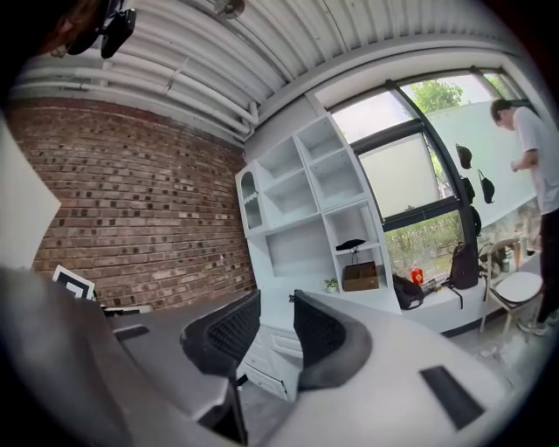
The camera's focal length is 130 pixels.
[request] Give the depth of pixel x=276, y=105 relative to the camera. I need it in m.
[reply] approx. 1.208 m
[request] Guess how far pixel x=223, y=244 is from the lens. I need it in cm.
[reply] approx. 106.9 cm
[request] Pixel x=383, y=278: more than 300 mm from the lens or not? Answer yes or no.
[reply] yes
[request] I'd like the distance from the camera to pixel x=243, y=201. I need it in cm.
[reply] approx. 114.2 cm
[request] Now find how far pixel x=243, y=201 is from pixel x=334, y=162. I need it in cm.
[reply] approx. 80.1 cm
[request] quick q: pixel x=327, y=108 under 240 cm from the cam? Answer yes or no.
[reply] yes
